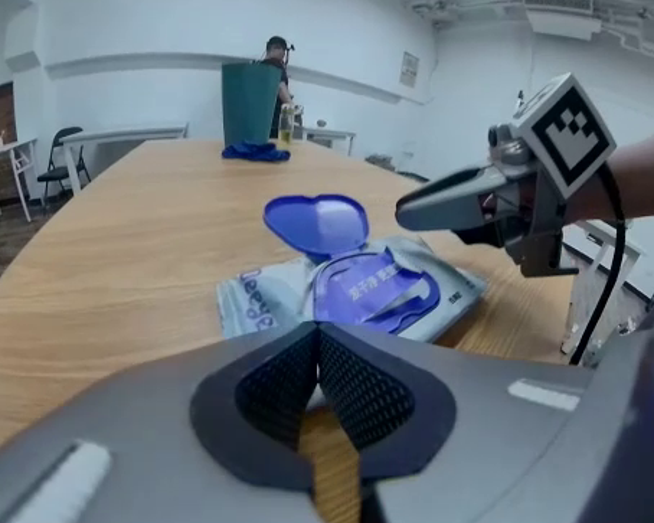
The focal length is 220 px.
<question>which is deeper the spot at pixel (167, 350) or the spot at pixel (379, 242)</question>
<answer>It would be the spot at pixel (379, 242).</answer>
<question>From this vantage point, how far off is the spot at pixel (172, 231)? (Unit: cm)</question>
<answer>Roughly 22.3 centimeters from the viewpoint.</answer>
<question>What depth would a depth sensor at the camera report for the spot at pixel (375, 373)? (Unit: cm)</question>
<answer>Somewhere near 7.9 centimeters.</answer>
